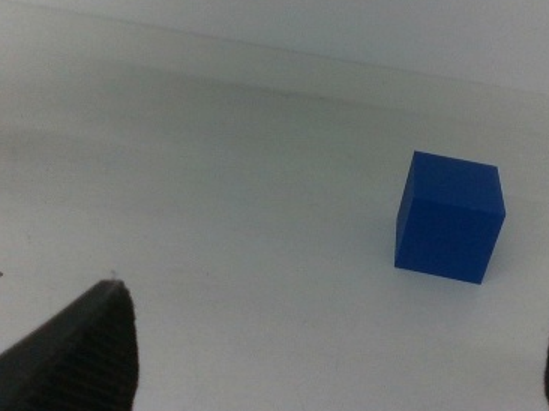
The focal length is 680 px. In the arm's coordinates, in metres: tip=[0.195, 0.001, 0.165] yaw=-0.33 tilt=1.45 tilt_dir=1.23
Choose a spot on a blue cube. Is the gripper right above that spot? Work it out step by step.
Blue cube: pixel (449, 218)
Spot straight below the gripper: below the image
Offset right in the image: about 0.084 m
Offset up in the image: about 0.216 m
Image right, in the arm's axes = (cos(yaw), sin(yaw)) = (cos(-0.33), sin(-0.33)) = (0.946, -0.324)
Image up, in the arm's axes = (-sin(yaw), cos(yaw)) = (0.324, 0.946)
Move = offset right * image right + offset up * image up = 0.084 * (0.946, -0.324) + 0.216 * (0.324, 0.946) = (0.149, 0.177) m
Target = tip + move = (0.195, 0.001) + (0.149, 0.177) = (0.344, 0.178) m
Distance to move = sqrt(0.149^2 + 0.177^2) = 0.231 m
Lined up (within 0.02 m)? 0.231 >= 0.02, so no
